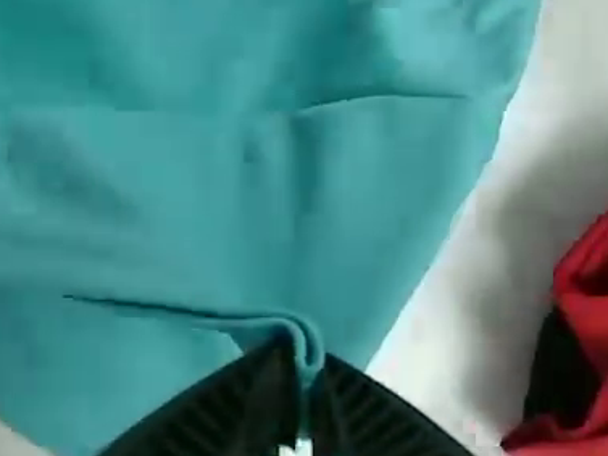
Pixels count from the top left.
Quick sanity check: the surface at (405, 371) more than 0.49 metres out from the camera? No.
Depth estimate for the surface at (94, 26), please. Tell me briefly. It's about 0.244 metres away.
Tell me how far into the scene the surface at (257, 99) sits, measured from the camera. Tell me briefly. Close to 0.251 metres.
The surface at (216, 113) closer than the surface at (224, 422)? No.
